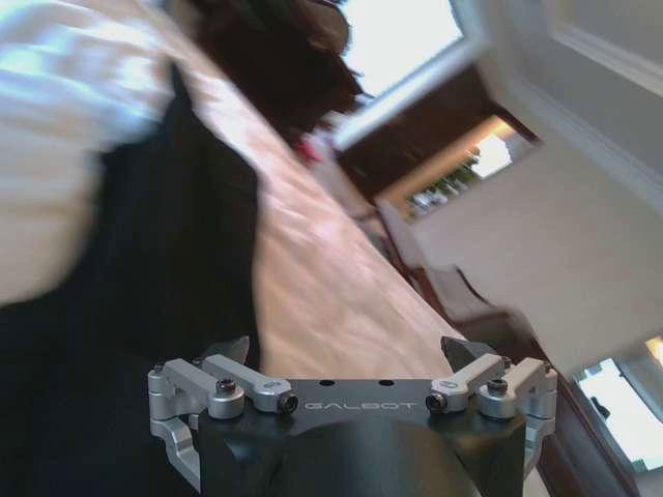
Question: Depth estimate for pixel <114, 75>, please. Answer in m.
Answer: Approximately 0.42 m.

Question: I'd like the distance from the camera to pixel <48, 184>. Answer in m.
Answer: Roughly 0.28 m.

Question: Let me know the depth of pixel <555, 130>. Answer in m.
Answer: It's roughly 4.34 m from the lens.

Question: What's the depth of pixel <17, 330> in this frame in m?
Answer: Approximately 0.22 m.

